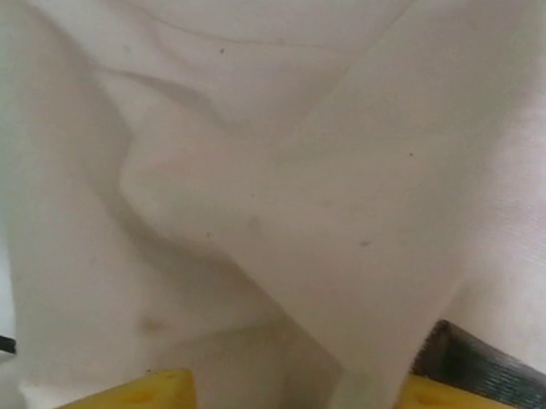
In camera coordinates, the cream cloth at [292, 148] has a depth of 5.7 in.
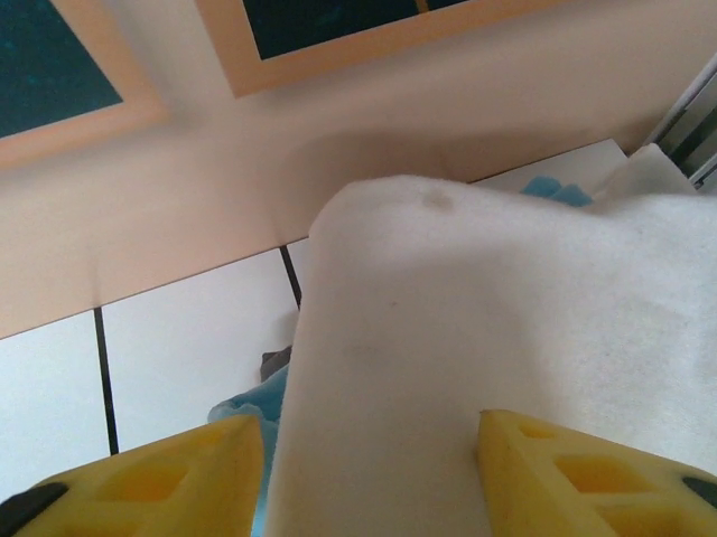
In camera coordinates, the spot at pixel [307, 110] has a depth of 6.1 in.
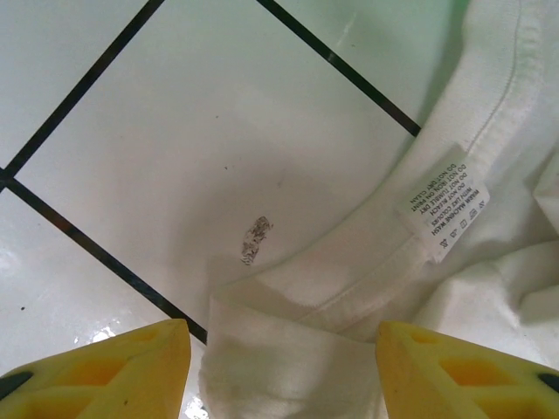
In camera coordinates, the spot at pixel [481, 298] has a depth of 4.7 in.
